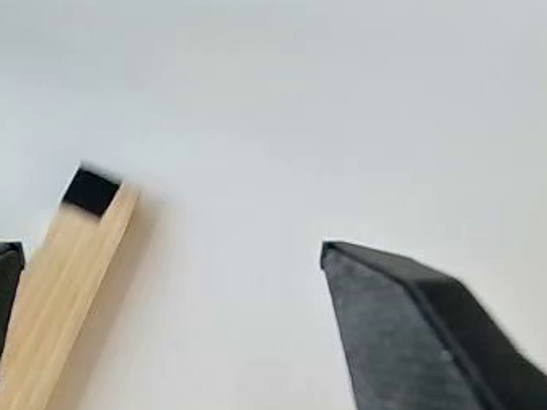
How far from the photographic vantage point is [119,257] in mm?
159

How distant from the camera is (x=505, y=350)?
0.215 feet

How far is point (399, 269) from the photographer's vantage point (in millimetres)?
80

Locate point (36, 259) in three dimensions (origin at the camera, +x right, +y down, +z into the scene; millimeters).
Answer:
(-74, 17, 144)

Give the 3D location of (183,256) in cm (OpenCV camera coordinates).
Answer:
(-3.1, 1.8, 16.8)

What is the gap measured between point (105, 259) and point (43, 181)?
1.36 inches

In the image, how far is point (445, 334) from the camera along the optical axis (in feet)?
0.215

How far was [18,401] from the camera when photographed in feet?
0.417

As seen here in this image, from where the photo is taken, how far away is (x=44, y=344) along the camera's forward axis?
13.6 centimetres

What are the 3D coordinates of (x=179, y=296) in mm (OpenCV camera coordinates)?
(-31, 31, 162)

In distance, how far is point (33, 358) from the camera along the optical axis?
0.133 m

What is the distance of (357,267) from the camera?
0.088 metres

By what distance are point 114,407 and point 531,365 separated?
0.116 meters

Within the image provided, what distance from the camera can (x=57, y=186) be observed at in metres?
0.158
